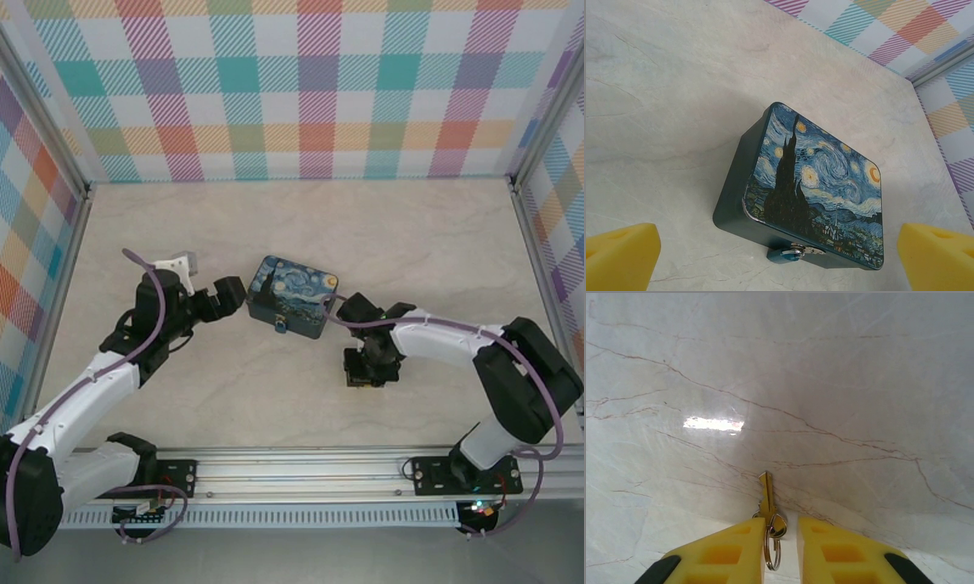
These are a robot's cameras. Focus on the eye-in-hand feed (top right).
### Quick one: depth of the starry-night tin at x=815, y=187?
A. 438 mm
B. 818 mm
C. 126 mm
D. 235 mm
D

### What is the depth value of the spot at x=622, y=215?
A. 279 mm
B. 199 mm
B

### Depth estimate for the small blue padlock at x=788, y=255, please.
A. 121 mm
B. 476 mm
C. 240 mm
C

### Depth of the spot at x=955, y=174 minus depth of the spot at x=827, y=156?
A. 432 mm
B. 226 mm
A

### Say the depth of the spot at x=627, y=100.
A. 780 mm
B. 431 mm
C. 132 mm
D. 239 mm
D

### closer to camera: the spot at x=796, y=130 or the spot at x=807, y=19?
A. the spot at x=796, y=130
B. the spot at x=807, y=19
A

